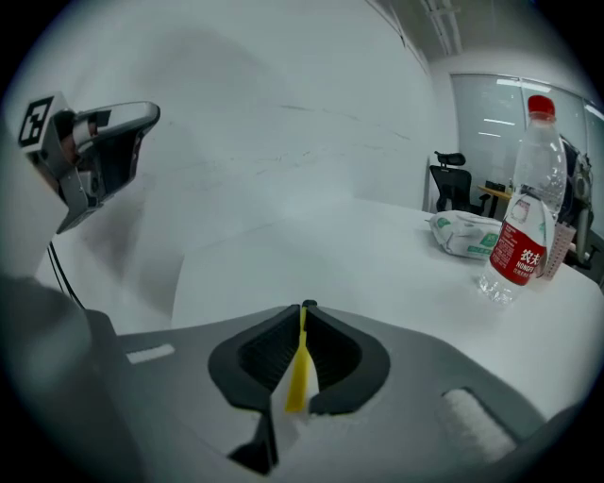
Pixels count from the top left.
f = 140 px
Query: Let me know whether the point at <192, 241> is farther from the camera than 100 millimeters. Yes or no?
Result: yes
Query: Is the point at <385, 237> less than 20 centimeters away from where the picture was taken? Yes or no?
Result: no
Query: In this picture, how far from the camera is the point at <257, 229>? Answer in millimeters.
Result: about 372 millimeters
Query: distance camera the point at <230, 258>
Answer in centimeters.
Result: about 27.5 centimeters
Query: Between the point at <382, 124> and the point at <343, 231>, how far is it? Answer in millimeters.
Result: about 659 millimeters
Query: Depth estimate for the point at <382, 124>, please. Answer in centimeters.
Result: about 53.3 centimeters
